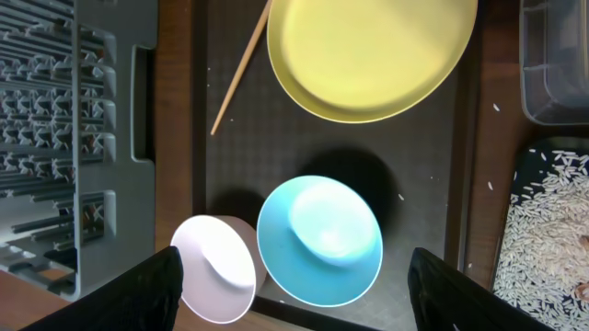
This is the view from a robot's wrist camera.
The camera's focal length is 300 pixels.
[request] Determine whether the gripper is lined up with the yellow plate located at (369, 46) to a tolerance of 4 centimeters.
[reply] no
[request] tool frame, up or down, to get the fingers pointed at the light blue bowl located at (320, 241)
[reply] down
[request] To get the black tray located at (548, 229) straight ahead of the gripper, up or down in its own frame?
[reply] down
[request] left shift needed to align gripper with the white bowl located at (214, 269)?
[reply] yes
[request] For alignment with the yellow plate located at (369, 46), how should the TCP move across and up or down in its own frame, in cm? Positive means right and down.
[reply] (7.2, -5.6)
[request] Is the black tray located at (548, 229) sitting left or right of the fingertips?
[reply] right
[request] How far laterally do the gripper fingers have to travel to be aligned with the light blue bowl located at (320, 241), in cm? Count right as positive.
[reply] 2.9
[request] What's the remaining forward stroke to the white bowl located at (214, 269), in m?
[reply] 0.215
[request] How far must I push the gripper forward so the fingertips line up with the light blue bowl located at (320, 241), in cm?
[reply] 18.1
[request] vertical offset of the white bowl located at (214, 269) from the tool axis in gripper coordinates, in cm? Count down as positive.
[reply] 20.7
